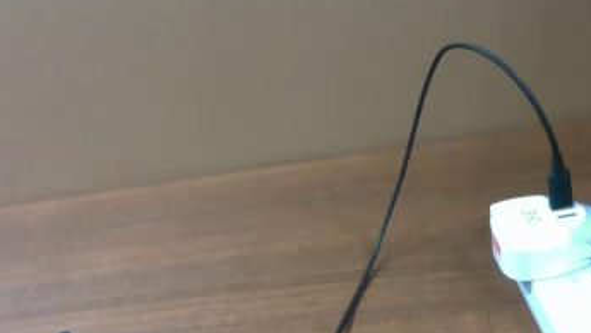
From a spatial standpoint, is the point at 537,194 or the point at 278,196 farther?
the point at 278,196

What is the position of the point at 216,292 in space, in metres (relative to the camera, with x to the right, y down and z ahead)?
(-0.061, 0.099, 0.446)

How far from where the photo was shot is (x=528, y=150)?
546mm

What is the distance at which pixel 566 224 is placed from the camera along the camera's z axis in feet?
1.078

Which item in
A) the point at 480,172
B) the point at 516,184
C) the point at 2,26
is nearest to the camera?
the point at 516,184

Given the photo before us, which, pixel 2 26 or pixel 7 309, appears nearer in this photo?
pixel 7 309

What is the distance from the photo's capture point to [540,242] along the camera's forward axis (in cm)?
32.7

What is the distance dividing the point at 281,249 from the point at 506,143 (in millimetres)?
267

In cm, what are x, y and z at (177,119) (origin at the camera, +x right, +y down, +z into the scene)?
(-13.0, -5.3, 63.9)

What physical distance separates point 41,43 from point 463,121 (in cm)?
46.2

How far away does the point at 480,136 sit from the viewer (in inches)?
23.61

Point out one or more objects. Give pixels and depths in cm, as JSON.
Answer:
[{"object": "white adapter", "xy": [545, 236], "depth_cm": 32.8}]

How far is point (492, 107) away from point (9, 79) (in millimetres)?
531

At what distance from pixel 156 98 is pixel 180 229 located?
160 mm

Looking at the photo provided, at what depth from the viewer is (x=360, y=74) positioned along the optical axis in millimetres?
593

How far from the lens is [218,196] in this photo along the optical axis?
23.87 inches

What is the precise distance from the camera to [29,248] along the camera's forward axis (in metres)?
0.593

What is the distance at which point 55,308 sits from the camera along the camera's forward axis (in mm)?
478
